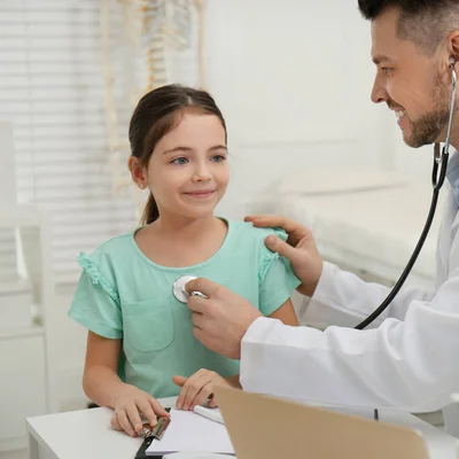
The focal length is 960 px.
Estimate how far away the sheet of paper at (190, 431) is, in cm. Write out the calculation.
Edge pixels: (146, 450), (234, 450)
Physical size ≈ 11.4 cm
Apparent size = 234 − 146 = 88 px
Depth = focal length × physical size ÷ apparent size = 960 × 11.4 ÷ 88 = 124.4 cm
